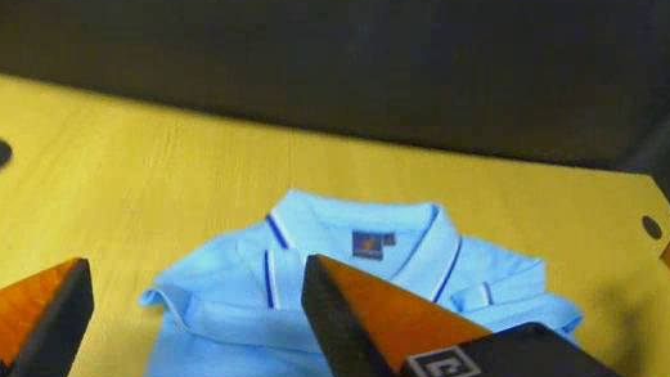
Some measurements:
1. Distance, point (111,10) to the wooden table @ (102,185), in cm?
17 centimetres.
2. Distance, point (233,207) to point (320,73), in cm?
16 centimetres.
3. Depth of point (481,37) from the viewer, in cm?
34 centimetres.
4. From where this photo was taken, how far away is the wooden table @ (102,185), in cm?
28 centimetres.
5. need distance point (79,1) to point (4,121)
Answer in cm.
15 centimetres.
